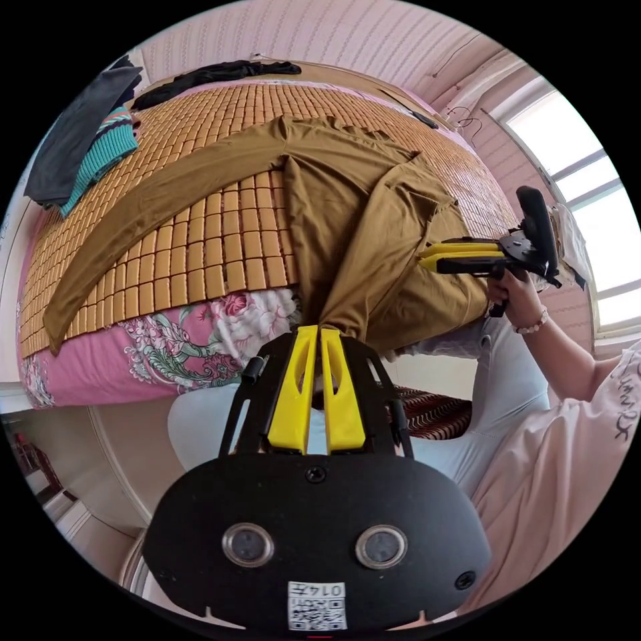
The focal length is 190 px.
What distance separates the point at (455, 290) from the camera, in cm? 32.2
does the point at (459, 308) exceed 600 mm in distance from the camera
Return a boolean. False
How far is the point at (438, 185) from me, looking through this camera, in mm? 353
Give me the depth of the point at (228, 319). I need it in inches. 8.2
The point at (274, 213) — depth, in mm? 242
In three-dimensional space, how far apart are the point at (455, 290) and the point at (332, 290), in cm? 26.9
